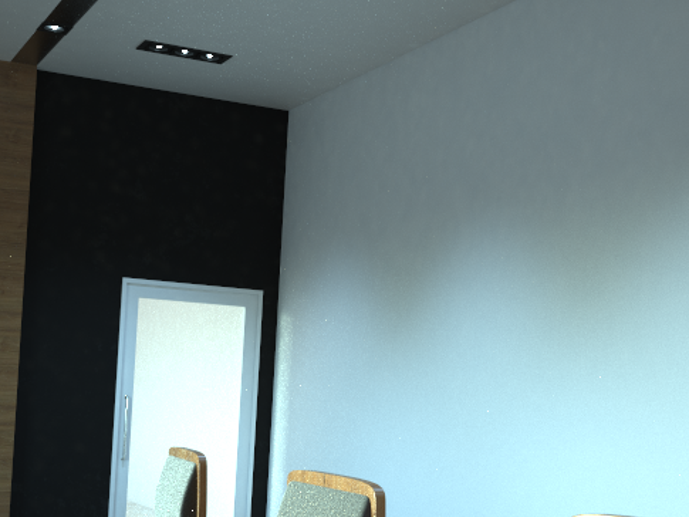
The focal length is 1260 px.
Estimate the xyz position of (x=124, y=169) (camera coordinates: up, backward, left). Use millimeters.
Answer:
(701, -10217, 1759)

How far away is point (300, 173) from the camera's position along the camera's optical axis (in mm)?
10502

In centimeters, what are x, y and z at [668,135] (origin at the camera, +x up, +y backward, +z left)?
(60, -621, -159)

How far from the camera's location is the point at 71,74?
33.1ft

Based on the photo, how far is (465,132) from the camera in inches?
317

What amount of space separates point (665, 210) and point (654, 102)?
572 mm

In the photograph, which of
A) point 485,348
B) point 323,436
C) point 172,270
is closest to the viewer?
point 485,348

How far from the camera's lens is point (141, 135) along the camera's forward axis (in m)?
10.3

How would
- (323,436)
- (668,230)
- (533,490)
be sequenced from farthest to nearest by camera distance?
(323,436) > (533,490) > (668,230)

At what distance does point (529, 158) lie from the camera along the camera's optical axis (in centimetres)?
734

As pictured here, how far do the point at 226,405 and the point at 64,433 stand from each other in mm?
1362

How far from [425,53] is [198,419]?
11.9ft

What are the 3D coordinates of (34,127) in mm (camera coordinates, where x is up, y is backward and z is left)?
(1008, -9947, 2397)

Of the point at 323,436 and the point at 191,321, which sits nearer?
the point at 323,436

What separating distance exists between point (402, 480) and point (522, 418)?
149 cm

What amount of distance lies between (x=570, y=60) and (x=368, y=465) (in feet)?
10.8

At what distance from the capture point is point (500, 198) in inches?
298

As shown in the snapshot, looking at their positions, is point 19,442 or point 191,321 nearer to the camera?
point 19,442

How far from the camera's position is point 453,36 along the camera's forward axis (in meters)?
8.33

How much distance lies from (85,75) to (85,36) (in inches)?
44.8

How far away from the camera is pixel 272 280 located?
10676 mm

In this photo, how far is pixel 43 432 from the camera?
9.77m

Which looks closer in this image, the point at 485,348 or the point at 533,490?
the point at 533,490
